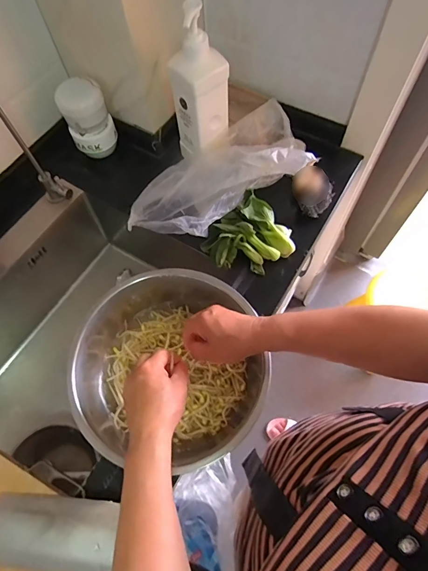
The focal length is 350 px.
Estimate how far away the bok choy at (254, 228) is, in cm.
62.4
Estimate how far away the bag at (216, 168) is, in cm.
65.3
